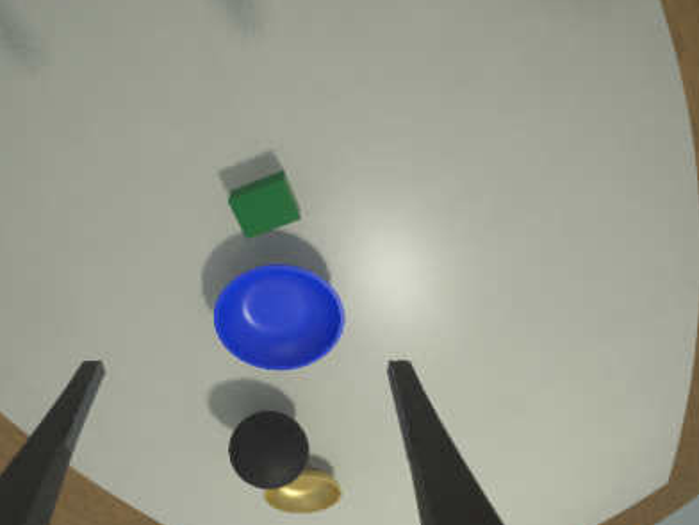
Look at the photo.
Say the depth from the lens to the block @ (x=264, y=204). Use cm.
24.0 cm.

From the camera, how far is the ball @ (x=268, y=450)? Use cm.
29.5 cm.

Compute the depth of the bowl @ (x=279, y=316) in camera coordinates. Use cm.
29.6 cm.

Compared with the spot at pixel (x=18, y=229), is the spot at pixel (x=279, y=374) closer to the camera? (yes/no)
No.

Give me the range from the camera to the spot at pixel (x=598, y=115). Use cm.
25.5 cm.

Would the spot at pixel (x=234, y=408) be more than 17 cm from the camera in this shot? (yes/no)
Yes.

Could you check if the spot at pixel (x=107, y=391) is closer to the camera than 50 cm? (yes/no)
Yes.

